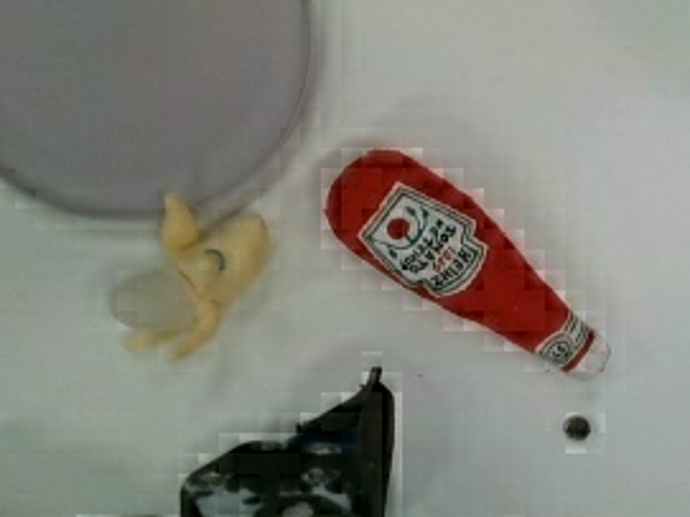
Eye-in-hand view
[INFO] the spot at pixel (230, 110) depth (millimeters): 497
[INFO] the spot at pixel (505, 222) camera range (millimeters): 511
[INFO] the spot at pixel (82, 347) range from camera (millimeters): 531
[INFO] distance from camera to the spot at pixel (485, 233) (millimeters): 477
